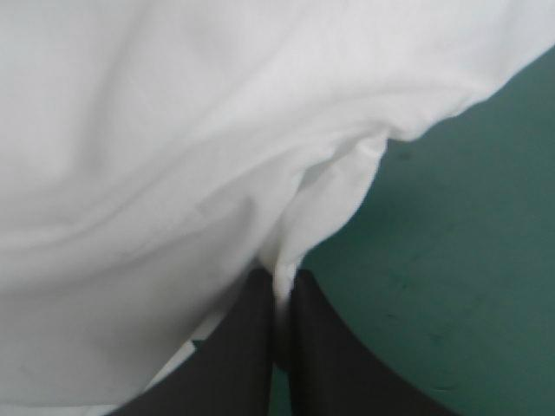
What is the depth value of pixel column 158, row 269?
142 mm.
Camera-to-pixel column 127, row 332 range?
147 mm.
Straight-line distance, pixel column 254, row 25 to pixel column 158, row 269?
83 mm.
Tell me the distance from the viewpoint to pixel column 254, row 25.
129 mm.
